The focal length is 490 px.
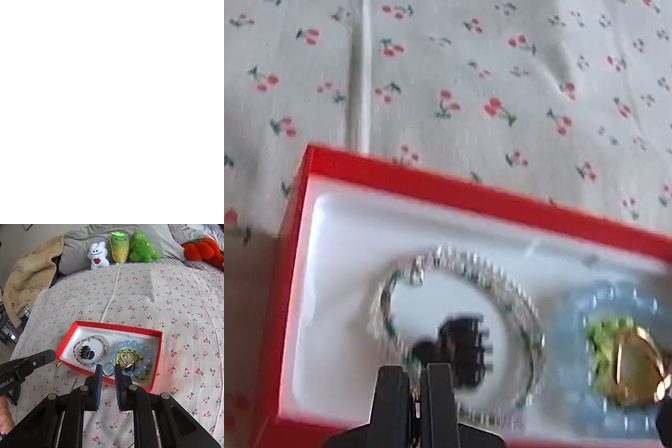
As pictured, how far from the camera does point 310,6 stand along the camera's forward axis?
30.4cm

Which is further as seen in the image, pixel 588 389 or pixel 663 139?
pixel 663 139

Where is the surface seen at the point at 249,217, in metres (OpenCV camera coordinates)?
(-0.079, -0.003, 0.221)

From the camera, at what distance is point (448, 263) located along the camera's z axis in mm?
206

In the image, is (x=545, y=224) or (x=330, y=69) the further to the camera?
(x=330, y=69)

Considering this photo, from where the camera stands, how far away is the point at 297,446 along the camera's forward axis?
15.0cm

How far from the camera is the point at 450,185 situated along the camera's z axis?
0.668 ft

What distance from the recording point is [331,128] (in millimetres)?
260

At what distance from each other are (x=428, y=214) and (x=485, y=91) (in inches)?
4.83

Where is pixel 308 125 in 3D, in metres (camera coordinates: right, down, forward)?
(-0.063, -0.045, 0.255)

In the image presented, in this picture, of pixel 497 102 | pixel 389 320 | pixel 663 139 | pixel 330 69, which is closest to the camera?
pixel 389 320

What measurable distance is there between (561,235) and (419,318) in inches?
2.74

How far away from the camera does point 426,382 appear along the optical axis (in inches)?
4.32

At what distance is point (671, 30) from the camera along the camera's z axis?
1.405 feet

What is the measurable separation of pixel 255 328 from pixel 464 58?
0.194 m

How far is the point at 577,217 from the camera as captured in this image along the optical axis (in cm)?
22.0

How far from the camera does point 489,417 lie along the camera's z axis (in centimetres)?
18.0

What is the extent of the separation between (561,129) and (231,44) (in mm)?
180

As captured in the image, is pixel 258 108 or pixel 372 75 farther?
pixel 372 75

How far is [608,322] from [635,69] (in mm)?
243

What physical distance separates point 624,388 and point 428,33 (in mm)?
225

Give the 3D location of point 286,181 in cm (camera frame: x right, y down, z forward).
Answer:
(-6.8, -1.8, 23.7)

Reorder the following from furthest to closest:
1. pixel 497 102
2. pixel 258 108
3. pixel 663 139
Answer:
pixel 663 139, pixel 497 102, pixel 258 108
